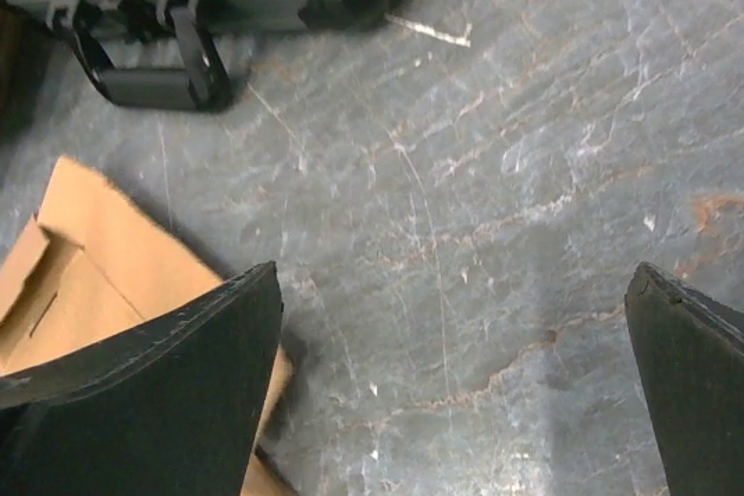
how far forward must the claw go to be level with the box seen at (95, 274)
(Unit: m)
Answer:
0.10
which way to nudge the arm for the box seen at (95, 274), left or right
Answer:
left
